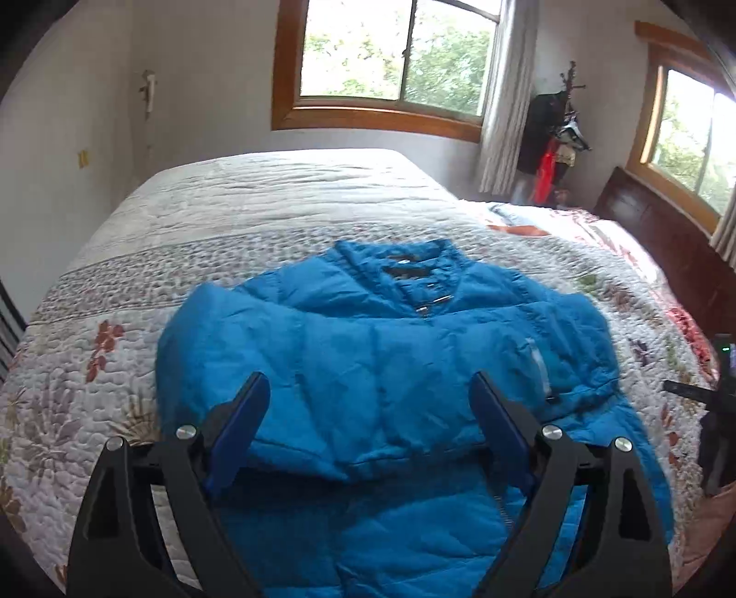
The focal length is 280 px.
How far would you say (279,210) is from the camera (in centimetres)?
52.2

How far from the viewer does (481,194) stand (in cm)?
190.5

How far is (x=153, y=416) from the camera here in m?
0.199

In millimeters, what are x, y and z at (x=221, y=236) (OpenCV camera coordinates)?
(-258, -115, 437)

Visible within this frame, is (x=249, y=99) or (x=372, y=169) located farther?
(x=249, y=99)

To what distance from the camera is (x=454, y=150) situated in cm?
175.7

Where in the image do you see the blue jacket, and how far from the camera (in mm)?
[382,350], 213 mm

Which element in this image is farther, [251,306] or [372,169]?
[372,169]

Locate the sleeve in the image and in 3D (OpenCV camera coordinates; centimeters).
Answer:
(295, 368), at (-5.2, 4.6, 18.9)

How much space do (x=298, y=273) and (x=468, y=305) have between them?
21.0 centimetres

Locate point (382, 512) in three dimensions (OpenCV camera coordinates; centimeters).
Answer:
(0.9, 14.5, 15.7)

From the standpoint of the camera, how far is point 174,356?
162 millimetres

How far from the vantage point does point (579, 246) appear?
582 millimetres

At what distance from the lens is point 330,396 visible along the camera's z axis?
182mm

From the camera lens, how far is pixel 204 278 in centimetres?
35.1

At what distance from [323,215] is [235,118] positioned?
1381 mm

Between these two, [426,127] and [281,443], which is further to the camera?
[426,127]

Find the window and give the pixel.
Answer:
(396, 51)

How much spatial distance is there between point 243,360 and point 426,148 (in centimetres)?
194.8

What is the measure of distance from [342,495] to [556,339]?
27.3 centimetres
